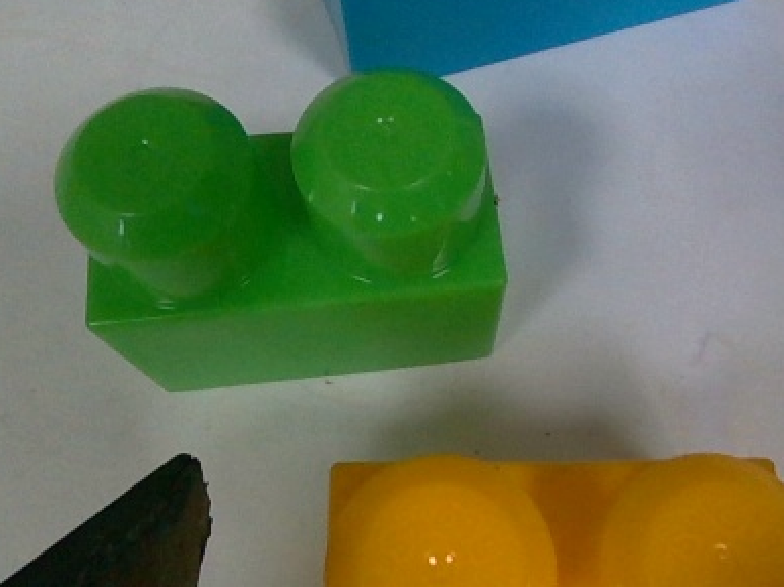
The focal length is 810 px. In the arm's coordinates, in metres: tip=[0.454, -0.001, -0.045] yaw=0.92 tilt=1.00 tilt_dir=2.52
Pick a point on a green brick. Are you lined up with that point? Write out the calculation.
Green brick: pixel (301, 236)
Where the gripper would land, going straight down: (538, 497)
Gap right in the picture ≈ -0.033 m
Gap up in the picture ≈ 0.037 m
Picture right, in the arm's axes = (cos(yaw), sin(yaw)) = (cos(0.92), sin(0.92)) = (0.606, 0.796)
Picture up, in the arm's axes = (-sin(yaw), cos(yaw)) = (-0.796, 0.606)
Move = gap right × picture right + gap up × picture up = -0.033 × (0.606, 0.796) + 0.037 × (-0.796, 0.606) = (-0.049, -0.004) m
New position = tip + move = (0.454, -0.001) + (-0.049, -0.004) = (0.405, -0.005) m
Length of the move = √((-0.049)² + (-0.004)²) = 0.049 m
Lined up (within 0.02 m)? 0.049 ≥ 0.02, so no
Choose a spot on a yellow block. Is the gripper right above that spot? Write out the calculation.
Yellow block: pixel (567, 577)
Where the gripper would land, going straight down: (538, 497)
Gap right in the picture ≈ 0.003 m
Gap up in the picture ≈ -0.011 m
Picture right, in the arm's axes = (cos(yaw), sin(yaw)) = (cos(0.92), sin(0.92)) = (0.606, 0.796)
Picture up, in the arm's axes = (-sin(yaw), cos(yaw)) = (-0.796, 0.606)
Move = gap right × picture right + gap up × picture up = 0.003 × (0.606, 0.796) + (-0.011) × (-0.796, 0.606) = (0.011, -0.004) m
New position = tip + move = (0.454, -0.001) + (0.011, -0.004) = (0.465, -0.005) m
Length of the move = √(0.011² + (-0.004)²) = 0.012 m
Lined up (within 0.02 m)? 0.012 < 0.02, so yes
